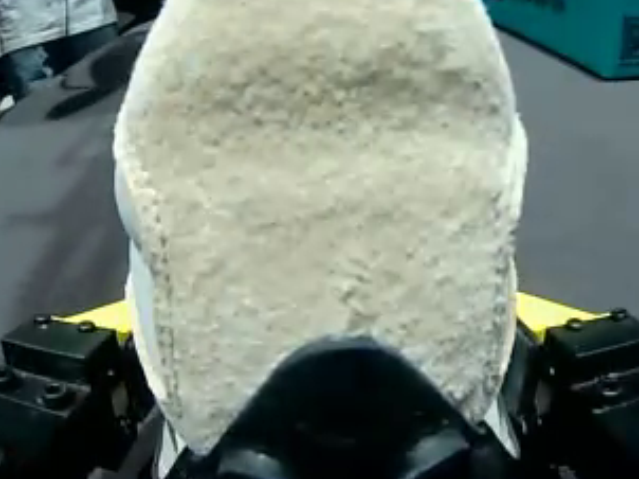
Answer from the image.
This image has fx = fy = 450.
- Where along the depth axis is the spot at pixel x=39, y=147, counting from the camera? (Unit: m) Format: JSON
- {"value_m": 0.31}
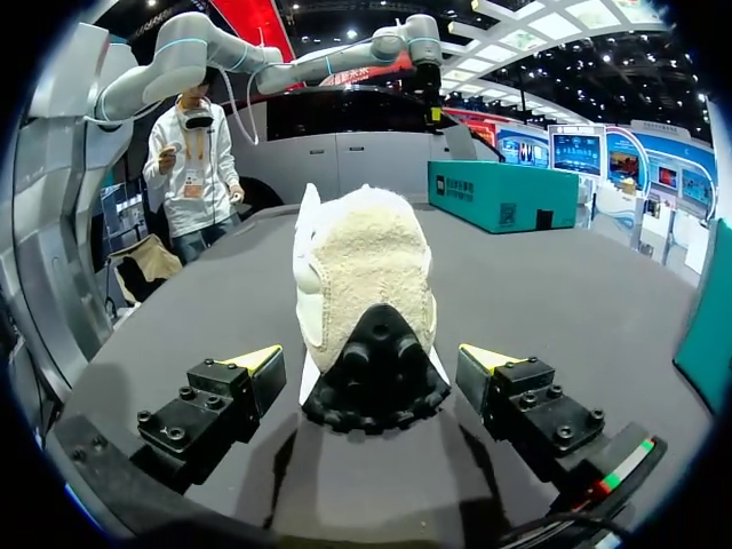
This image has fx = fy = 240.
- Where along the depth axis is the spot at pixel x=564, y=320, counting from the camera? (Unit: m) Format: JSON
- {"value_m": 0.18}
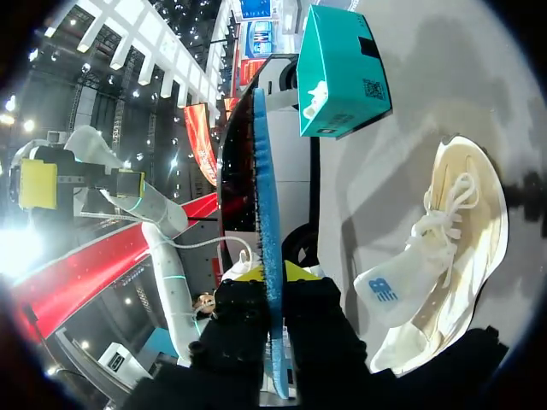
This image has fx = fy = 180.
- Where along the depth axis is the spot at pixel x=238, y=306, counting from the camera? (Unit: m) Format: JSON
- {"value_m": 0.06}
